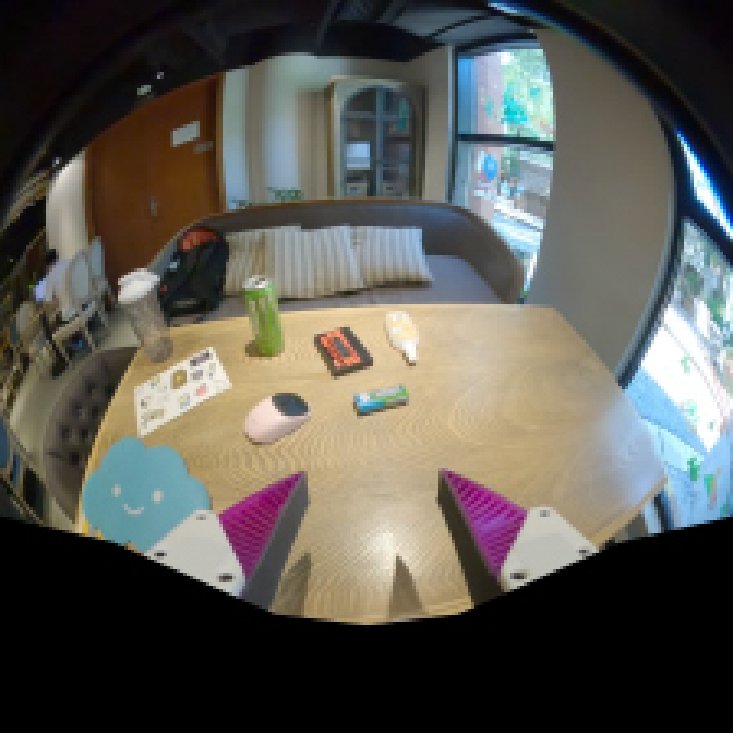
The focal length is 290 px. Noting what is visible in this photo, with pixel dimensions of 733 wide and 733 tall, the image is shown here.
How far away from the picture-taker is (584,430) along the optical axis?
0.40 metres

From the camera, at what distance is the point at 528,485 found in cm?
33.6

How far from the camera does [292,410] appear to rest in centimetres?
41.8

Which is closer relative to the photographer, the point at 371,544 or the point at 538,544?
the point at 538,544

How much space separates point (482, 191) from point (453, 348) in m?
1.86

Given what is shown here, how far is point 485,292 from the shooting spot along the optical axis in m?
1.19

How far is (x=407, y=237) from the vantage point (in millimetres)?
1319

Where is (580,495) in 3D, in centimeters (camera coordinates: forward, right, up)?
(30.7, 32.7, -19.9)

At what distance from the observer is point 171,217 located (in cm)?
216.7

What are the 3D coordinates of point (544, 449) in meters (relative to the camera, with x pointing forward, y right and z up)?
(0.379, 0.284, -0.135)

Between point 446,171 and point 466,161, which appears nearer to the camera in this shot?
point 466,161

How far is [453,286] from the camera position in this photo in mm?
1211

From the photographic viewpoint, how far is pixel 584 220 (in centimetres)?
83.2

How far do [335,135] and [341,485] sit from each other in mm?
2566

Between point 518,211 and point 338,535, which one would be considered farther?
point 518,211

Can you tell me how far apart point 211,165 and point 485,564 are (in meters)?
3.25

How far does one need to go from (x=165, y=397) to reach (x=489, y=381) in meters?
0.62

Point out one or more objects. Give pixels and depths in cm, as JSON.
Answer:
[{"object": "printed sheet", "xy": [184, 387], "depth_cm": 47.3}, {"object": "light blue mat", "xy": [145, 495], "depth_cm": 29.9}, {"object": "pale pinkish mouse", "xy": [276, 417], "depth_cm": 39.8}, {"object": "sofa", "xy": [328, 214], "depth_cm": 136.6}, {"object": "wooden table", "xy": [427, 443], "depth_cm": 40.1}, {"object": "green bottle", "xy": [266, 315], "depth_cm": 48.1}]
